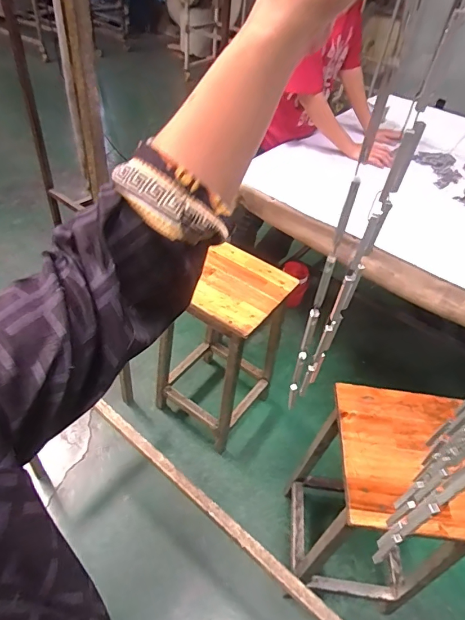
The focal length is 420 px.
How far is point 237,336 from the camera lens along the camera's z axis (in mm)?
1055

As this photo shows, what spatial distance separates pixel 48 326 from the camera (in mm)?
259

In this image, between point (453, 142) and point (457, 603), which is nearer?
point (457, 603)

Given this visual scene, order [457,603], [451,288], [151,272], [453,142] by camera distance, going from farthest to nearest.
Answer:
[453,142]
[457,603]
[451,288]
[151,272]

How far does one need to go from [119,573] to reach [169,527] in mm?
186

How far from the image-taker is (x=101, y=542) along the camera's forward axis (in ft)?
3.969

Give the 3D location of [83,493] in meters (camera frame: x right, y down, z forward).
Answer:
(-0.486, 0.599, 1.359)

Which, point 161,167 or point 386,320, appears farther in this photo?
point 386,320

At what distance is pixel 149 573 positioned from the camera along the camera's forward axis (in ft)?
4.057

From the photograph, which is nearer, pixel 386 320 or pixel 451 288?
pixel 451 288

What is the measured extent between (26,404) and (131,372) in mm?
1497

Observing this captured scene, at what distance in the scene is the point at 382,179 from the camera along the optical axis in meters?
1.396

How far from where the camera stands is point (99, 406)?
3.848 ft

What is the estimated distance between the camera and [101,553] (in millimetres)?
1205

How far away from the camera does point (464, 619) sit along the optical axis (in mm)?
1159

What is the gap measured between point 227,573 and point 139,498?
359mm

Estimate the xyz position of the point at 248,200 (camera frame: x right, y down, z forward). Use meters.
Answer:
(0.050, -0.339, 1.287)

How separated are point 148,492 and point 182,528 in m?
0.163

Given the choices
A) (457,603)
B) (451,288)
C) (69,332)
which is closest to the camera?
(69,332)

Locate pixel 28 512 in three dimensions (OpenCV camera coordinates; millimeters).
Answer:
(-110, 109, 224)

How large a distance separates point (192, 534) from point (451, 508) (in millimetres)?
822

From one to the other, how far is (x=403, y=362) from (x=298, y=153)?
951 millimetres

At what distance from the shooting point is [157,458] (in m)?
1.087
